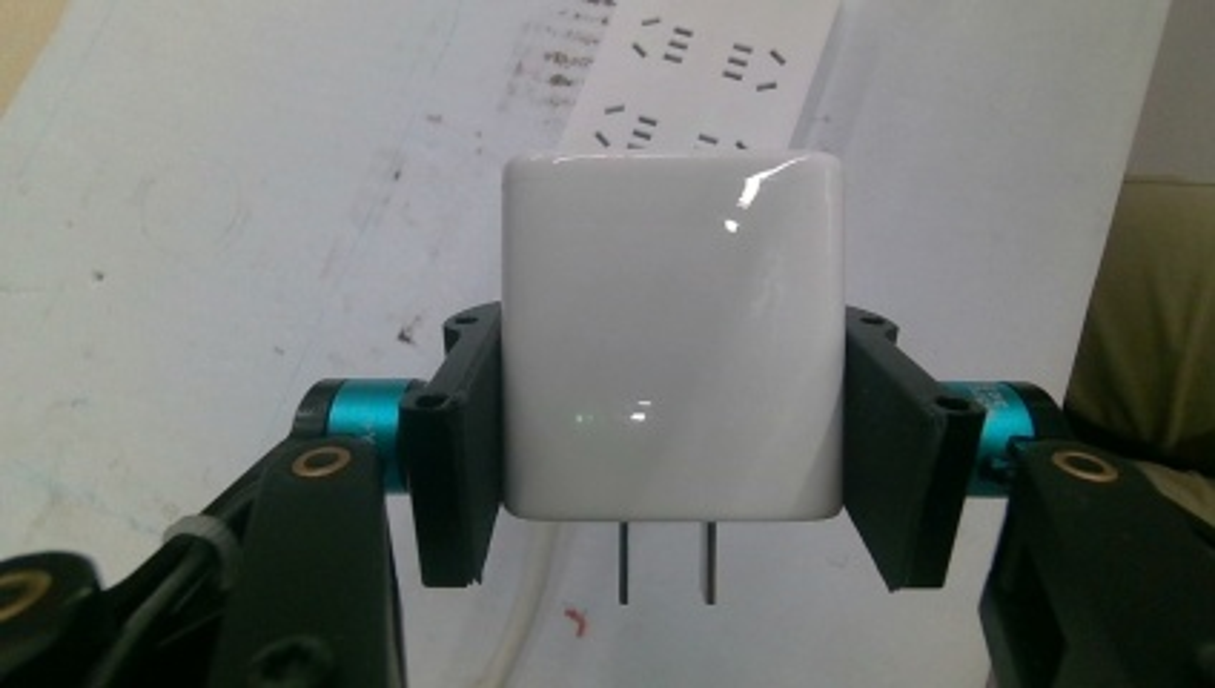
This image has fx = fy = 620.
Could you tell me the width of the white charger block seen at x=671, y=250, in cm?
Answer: 4.9
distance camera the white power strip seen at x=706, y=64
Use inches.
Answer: 9.8
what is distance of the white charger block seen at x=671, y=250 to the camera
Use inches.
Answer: 3.4
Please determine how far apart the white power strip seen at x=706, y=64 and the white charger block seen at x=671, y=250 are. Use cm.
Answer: 19.3
